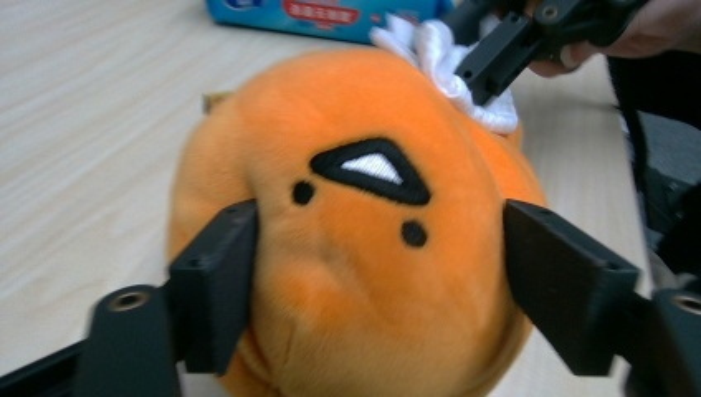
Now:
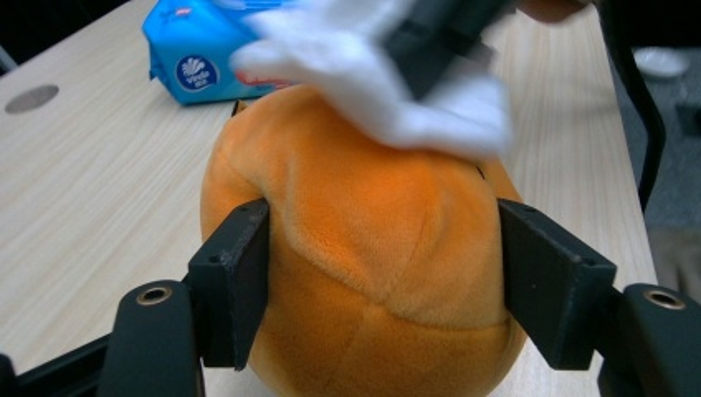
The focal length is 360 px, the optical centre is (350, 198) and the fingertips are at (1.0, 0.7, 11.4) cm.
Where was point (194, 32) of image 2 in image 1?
out of view
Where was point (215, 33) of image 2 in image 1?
out of view
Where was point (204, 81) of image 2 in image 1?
[248, 2]
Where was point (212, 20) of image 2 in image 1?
out of view
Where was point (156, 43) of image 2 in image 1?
out of view
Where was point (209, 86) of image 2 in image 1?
[251, 8]
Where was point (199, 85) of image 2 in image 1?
[241, 3]
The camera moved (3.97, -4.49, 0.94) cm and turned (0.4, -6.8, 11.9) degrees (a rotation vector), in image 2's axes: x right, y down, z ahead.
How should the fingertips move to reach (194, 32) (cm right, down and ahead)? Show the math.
Match in image 1: out of view, so can't triangulate
Estimated depth ≈ 26.8 cm
Right of the camera ≈ -11.7 cm
Down from the camera ≈ -12.5 cm
Offset = (right, down, depth) - fingertips = (-11.7, -12.5, 26.8) - (1.0, 0.7, 11.4) = (-12.7, -13.2, 15.4) cm
Between the fingers? no
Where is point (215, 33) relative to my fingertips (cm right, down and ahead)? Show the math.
Match in image 1: out of view, so can't triangulate
Estimated depth ≈ 26.7 cm
Right of the camera = (x - centre x) · depth / focal length = (215 - 350) · 26.7 / 360 = -10.0 cm
Down from the camera = (y - centre y) · depth / focal length = (33 - 198) · 26.7 / 360 = -12.2 cm
Offset = (right, down, depth) - fingertips = (-10.0, -12.2, 26.7) - (1.0, 0.7, 11.4) = (-11.0, -12.9, 15.3) cm
Between the fingers? no
